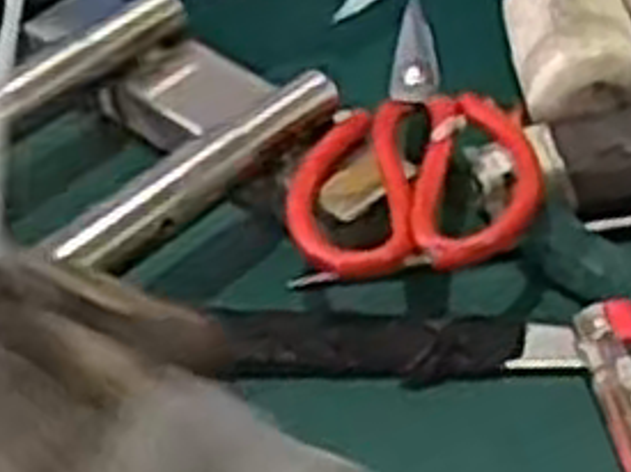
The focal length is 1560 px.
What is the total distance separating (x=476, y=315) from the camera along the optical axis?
0.532 metres

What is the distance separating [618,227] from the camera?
549 mm

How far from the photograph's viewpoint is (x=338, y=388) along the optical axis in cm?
51.4

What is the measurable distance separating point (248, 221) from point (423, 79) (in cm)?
8.4

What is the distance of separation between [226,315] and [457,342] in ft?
0.290

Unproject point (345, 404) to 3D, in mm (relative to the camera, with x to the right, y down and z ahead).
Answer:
(10, 54, 506)

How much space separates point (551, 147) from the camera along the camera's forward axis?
557 mm

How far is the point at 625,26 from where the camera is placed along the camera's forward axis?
0.580 meters

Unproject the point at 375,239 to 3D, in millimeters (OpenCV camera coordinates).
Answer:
(21, 1, 548)

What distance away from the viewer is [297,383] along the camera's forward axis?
517 millimetres

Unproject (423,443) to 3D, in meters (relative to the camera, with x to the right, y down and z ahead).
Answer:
(0.034, 0.066, 0.492)

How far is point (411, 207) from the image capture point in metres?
0.537

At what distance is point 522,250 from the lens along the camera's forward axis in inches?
21.43

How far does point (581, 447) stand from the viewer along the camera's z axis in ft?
1.575
